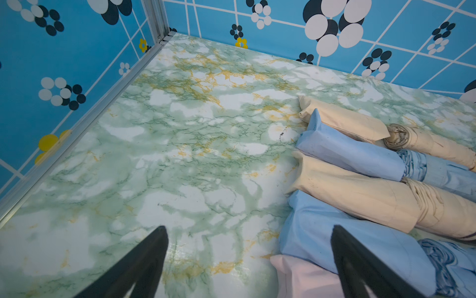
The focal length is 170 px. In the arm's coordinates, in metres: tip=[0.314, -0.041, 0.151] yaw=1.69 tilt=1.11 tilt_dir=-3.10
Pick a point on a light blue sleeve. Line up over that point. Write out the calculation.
Light blue sleeve: at (313, 232)
Spot straight below the gripper: (229, 255)
Gap right in the image ≈ 0.095 m
Gap up in the image ≈ 0.019 m
Image right, in the arm's axes = (cos(yaw), sin(yaw)) = (cos(1.69), sin(1.69)) = (-0.119, 0.993)
Image up, in the arm's axes = (-sin(yaw), cos(yaw)) = (-0.993, -0.119)
Move = gap right · image right + gap up · image up = 0.095 · (-0.119, 0.993) + 0.019 · (-0.993, -0.119) = (-0.030, 0.092) m
New position = tip + move = (0.314, -0.041) + (-0.030, 0.092) = (0.284, 0.051) m
Length of the move = √((-0.030)² + 0.092²) = 0.097 m
Lined up to begin with (within 0.02 m)? 0.097 ≥ 0.02, so no
